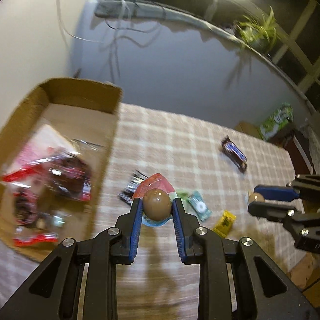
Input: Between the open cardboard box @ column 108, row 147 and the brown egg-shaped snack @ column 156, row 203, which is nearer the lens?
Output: brown egg-shaped snack
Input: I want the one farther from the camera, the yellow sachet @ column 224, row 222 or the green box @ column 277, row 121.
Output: green box
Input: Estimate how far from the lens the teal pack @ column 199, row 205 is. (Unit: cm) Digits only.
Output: 22.6
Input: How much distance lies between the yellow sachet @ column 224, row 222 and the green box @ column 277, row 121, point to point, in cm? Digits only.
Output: 88.5
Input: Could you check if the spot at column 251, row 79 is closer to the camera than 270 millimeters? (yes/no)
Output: No.
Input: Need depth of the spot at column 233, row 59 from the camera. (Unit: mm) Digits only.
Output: 512
